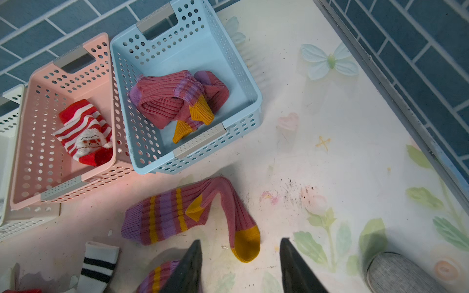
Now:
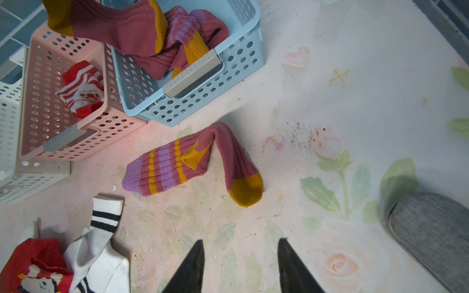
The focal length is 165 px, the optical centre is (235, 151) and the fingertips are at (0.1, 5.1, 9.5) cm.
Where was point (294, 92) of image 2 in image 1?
[287, 152]
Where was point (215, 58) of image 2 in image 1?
[223, 131]
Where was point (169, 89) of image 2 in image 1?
[179, 154]
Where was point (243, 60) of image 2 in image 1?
[243, 125]
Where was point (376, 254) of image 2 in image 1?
out of view
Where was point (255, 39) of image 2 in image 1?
[256, 112]
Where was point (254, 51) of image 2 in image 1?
[253, 119]
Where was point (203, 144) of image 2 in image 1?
[206, 198]
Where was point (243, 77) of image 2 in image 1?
[242, 134]
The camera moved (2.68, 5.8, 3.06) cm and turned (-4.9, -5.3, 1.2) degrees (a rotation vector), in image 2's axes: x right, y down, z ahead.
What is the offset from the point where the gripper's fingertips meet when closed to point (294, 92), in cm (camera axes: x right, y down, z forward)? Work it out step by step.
In image 1: (287, 152)
Lens distortion: small, but non-square pixels can throw off triangulation
Depth ≈ 24.8 cm
Right of the camera ≈ 8.8 cm
Down from the camera ≈ -8.3 cm
From the fingertips = (right, down, depth) - fingertips = (8.8, -8.3, 24.8) - (0.1, 5.1, 9.5) = (8.7, -13.4, 15.3) cm
Is that point where the fingertips would close? no
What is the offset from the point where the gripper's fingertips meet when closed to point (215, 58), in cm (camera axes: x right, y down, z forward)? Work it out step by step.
In image 1: (223, 131)
Lens distortion: small, but non-square pixels can throw off triangulation
Depth ≈ 20.0 cm
Right of the camera ≈ -2.5 cm
Down from the camera ≈ -10.5 cm
From the fingertips = (right, down, depth) - fingertips = (-2.5, -10.5, 20.0) - (0.1, 5.1, 9.5) = (-2.6, -15.6, 10.5) cm
Is that point where the fingertips would close? no
